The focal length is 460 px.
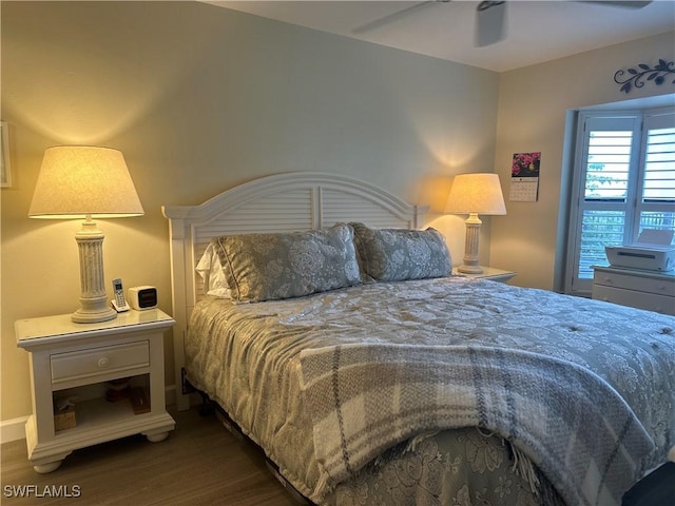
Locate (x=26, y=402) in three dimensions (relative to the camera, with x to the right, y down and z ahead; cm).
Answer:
(-159, 76, 233)

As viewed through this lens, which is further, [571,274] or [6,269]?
[571,274]

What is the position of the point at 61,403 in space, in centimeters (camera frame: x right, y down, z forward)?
(-135, 74, 223)

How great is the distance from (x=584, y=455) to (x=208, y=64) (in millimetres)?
2610

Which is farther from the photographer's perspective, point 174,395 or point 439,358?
point 174,395

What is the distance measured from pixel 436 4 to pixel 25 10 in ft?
6.85

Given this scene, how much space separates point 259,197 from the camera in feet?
9.43

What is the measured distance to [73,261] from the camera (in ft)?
7.79

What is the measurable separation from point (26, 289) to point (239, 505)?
1491mm

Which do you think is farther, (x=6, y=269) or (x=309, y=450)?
(x=6, y=269)

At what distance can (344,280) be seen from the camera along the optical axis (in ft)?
8.73

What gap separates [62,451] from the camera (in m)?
2.02

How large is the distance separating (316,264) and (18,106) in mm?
1646

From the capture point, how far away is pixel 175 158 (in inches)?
103

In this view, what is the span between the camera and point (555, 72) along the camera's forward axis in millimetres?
3674

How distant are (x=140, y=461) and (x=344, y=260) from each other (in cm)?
144

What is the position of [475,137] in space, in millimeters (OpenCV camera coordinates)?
(1213, -1018, 4016)

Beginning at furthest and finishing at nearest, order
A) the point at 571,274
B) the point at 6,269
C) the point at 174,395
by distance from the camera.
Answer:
the point at 571,274
the point at 174,395
the point at 6,269

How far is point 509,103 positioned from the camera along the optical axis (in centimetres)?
404

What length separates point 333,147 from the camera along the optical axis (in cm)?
322

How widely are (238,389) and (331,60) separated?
2268mm

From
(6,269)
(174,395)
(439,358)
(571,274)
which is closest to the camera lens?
(439,358)

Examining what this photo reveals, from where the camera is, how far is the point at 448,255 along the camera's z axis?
3260 millimetres
